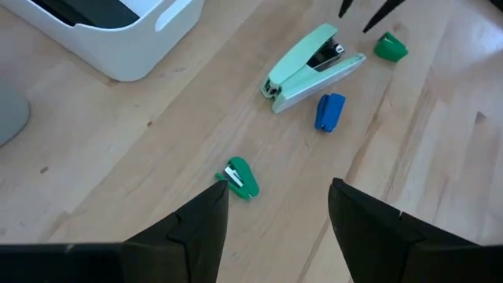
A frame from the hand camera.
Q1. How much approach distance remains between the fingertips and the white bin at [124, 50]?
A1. 9.6 centimeters

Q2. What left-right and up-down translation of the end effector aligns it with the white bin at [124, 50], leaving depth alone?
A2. 10.3 centimeters to the left, 5.7 centimeters up

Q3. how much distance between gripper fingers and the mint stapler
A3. 18.4 centimeters

